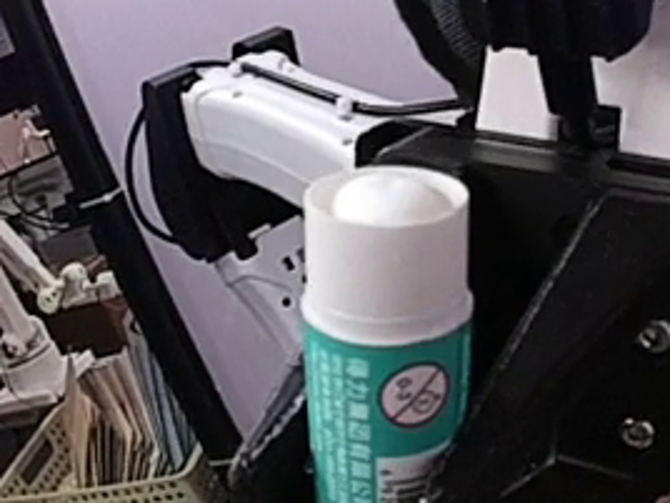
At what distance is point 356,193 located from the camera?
0.109 m

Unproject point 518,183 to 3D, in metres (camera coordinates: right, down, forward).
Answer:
(0.036, -0.013, 0.163)

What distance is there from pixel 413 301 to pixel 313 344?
16 mm

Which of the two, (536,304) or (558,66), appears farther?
(558,66)

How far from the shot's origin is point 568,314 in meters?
0.132

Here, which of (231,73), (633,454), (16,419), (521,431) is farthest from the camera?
(16,419)

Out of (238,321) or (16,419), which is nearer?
(238,321)

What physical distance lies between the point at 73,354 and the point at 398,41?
0.957 metres

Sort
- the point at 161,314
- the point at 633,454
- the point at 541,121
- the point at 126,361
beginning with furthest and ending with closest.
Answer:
the point at 126,361 > the point at 161,314 > the point at 541,121 > the point at 633,454

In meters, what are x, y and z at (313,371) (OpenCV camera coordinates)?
(-0.003, 0.017, 0.118)

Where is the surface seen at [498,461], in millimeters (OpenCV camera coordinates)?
(23, 30, 119)

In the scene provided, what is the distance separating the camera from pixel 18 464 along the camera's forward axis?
0.986m

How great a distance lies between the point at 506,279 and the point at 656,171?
37 mm

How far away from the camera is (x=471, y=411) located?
0.123 meters

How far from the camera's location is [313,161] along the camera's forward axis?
1.255 feet

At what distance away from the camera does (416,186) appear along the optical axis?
0.110 meters

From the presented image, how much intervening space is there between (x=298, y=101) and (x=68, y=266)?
0.936 metres

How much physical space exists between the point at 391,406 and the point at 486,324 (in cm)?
7.1

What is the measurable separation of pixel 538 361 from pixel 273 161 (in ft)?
0.973

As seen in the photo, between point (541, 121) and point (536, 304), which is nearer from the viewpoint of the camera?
point (536, 304)

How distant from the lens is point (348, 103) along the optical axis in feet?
1.304

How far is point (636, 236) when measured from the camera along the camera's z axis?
0.463 feet

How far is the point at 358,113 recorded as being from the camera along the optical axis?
392mm
